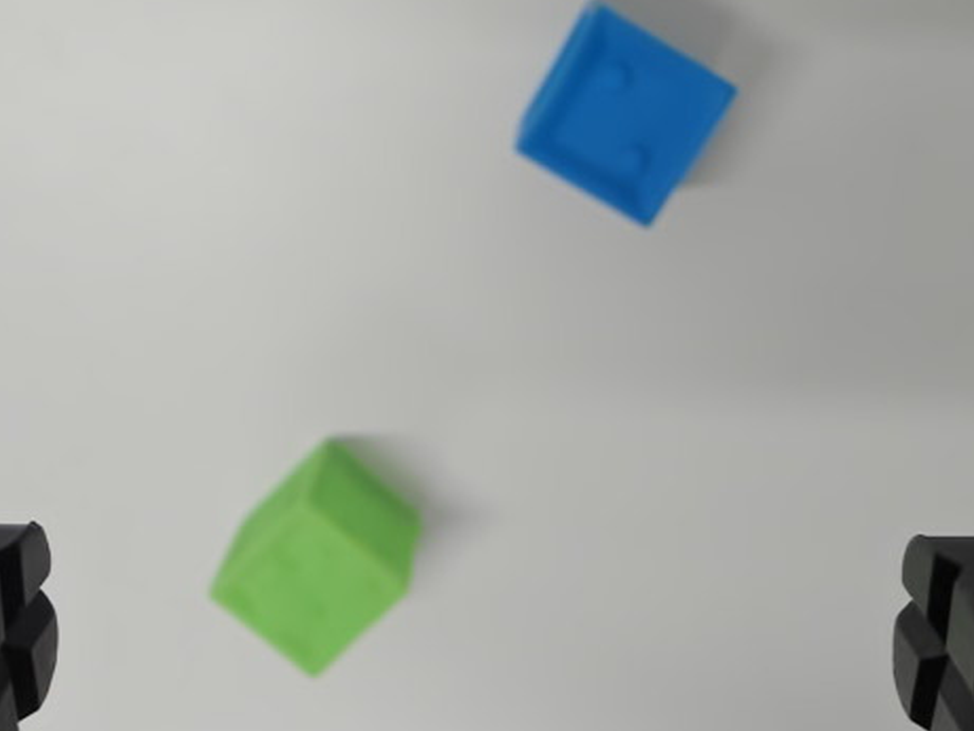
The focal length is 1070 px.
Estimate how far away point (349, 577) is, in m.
0.40
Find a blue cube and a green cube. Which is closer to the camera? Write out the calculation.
Blue cube: pixel (626, 113), depth ~ 35.3 cm
Green cube: pixel (317, 556), depth ~ 39.8 cm
Compare the depths: 35.3 < 39.8
Answer: blue cube
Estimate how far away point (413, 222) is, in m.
0.41
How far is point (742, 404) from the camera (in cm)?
43.2
